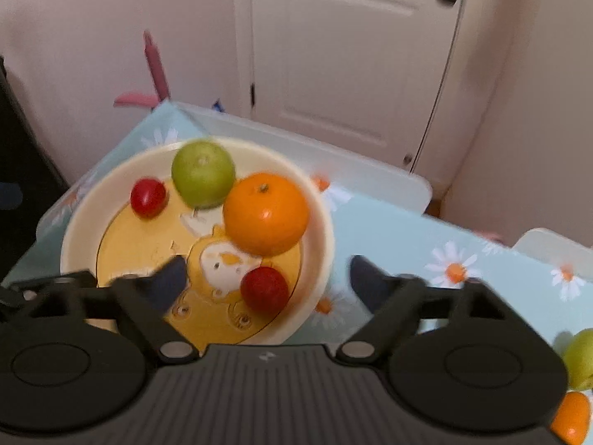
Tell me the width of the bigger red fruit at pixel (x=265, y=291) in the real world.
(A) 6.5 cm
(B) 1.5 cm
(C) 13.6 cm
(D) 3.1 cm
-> (D) 3.1 cm
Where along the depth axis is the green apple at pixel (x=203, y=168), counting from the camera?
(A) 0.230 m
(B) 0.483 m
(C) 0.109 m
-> (A) 0.230 m
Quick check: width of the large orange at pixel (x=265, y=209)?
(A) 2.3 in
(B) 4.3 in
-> (A) 2.3 in
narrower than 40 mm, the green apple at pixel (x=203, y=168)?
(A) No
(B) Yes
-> (A) No
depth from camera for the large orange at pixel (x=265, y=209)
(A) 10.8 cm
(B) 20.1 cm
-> (B) 20.1 cm
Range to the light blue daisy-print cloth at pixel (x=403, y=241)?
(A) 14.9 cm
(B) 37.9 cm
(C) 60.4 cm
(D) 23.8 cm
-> (D) 23.8 cm
